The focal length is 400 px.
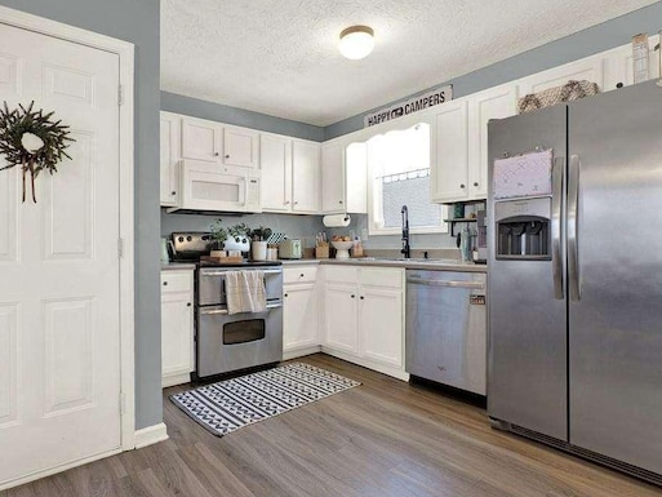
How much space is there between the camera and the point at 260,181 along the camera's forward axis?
153 inches

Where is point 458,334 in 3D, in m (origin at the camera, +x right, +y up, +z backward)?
(0.87, -0.60, -2.84)

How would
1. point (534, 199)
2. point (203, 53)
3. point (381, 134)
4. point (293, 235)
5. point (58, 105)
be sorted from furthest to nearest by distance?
point (293, 235) > point (381, 134) > point (203, 53) > point (534, 199) > point (58, 105)

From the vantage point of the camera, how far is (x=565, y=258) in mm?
2126

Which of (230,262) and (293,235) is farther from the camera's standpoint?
(293,235)

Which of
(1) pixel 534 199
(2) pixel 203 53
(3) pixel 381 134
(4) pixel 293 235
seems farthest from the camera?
(4) pixel 293 235

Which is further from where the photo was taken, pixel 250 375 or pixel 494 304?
pixel 250 375

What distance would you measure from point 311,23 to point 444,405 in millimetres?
2700

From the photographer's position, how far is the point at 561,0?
2.52 metres

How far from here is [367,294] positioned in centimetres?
347

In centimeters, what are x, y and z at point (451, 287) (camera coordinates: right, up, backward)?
(83, -27, -287)

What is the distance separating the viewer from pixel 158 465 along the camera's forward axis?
75.6 inches

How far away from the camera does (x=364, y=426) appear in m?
2.43

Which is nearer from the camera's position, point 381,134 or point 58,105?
point 58,105

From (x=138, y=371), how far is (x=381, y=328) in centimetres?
192

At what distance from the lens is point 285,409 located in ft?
8.58

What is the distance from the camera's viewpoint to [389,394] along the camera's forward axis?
2.96m

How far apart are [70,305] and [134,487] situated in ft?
2.94

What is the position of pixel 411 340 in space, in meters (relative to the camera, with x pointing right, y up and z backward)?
(0.60, -0.71, -3.14)

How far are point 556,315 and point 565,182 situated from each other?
68 centimetres

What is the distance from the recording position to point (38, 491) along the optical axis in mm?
1673

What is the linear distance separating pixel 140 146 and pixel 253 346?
1957 mm

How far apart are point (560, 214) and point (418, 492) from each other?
1.51 meters
